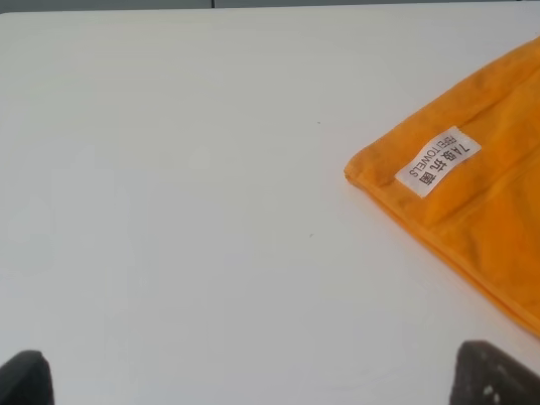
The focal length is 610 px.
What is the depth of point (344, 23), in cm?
63.7
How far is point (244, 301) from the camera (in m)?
0.427
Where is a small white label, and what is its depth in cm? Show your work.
Pixel: (452, 147)
Edges: (424, 146), (447, 173)
Span in pixels = √((447 − 424)² + (173 − 146)²) = 35 px
Real span ≈ 2.9 cm
Depth = focal length × real span / span in pixels = 610 × 2.9 / 35 = 50.5 cm
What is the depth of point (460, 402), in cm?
10.5
